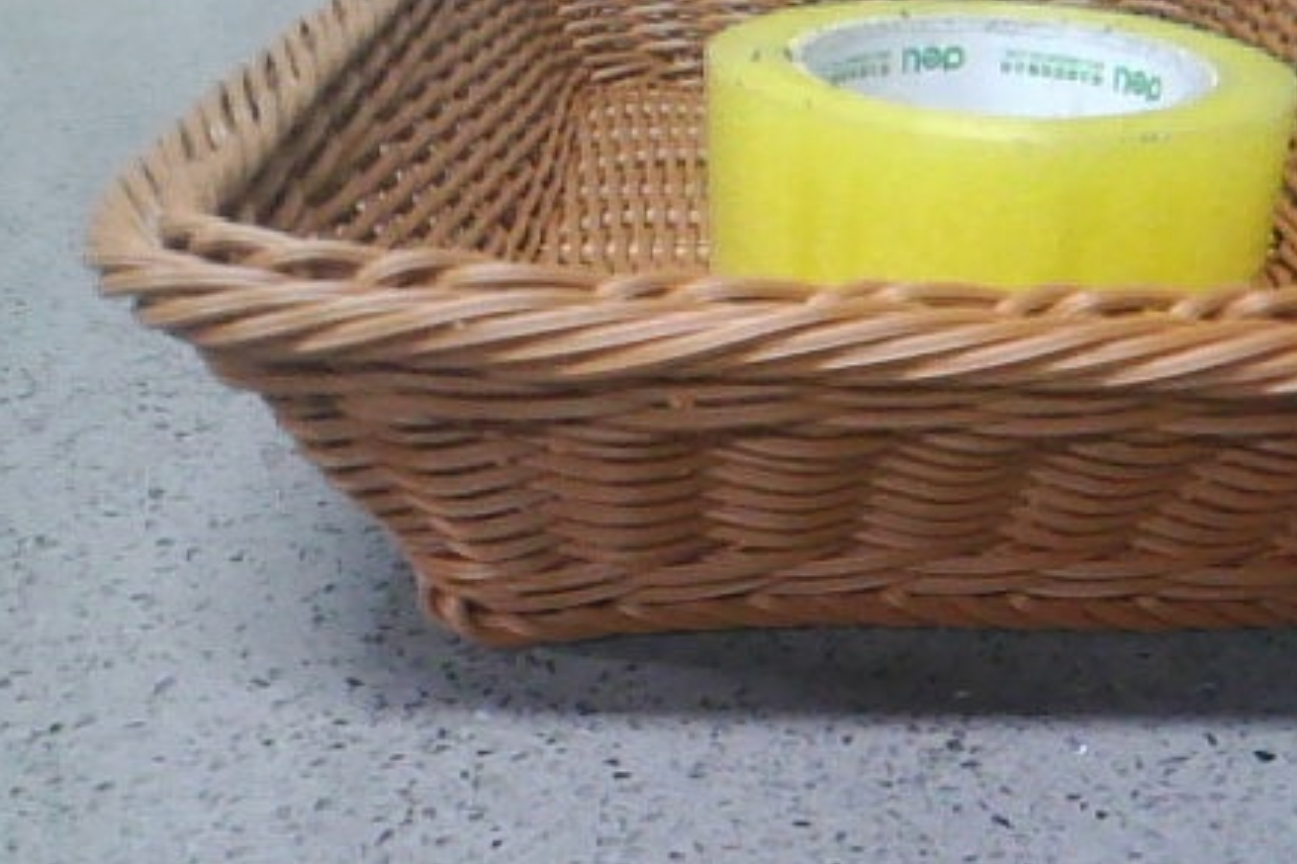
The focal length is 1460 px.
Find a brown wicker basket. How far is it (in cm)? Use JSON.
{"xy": [930, 470], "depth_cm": 19.5}
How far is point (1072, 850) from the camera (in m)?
0.197
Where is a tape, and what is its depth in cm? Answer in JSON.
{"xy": [995, 146], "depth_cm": 23.7}
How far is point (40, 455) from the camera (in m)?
0.273
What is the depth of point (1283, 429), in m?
0.187
